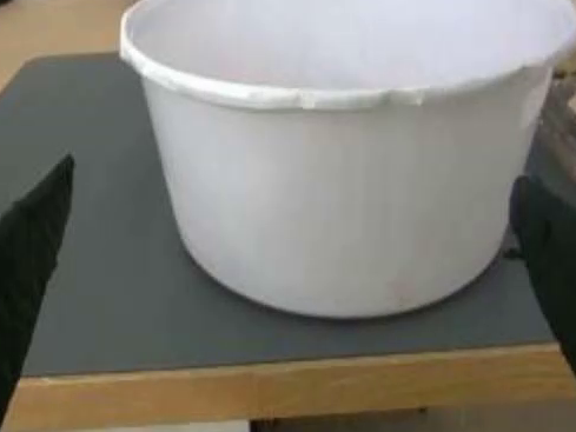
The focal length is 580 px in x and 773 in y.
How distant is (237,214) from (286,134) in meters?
0.047

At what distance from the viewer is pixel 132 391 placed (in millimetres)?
265

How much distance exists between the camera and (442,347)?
0.275 metres

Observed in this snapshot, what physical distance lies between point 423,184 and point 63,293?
191mm

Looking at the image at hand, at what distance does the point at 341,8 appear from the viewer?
40.1cm

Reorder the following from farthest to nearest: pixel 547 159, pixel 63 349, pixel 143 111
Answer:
pixel 143 111, pixel 547 159, pixel 63 349

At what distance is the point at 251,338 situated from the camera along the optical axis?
0.278 m

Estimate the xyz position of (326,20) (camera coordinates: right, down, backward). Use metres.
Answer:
(0.027, -0.104, -0.405)

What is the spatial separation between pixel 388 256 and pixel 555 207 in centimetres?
15.4

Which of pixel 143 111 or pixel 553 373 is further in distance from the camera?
pixel 143 111

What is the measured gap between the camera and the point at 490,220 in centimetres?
28.6

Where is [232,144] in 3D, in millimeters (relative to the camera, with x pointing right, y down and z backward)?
(-24, -23, -241)

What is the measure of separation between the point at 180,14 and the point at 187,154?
0.132 metres

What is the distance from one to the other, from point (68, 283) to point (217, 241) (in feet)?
0.298

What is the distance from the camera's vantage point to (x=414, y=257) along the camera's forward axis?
270 mm

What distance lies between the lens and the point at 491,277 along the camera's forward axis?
0.307 metres

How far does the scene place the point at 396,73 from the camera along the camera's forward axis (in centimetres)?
38.9

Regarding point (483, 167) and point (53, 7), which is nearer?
point (483, 167)

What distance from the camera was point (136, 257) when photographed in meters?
0.323

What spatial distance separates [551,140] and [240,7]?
9.02 inches

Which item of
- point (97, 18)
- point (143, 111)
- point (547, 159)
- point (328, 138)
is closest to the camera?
point (328, 138)

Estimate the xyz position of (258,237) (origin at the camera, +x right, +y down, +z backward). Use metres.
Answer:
(-0.014, 0.007, -0.266)

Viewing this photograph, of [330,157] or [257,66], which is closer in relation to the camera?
[330,157]
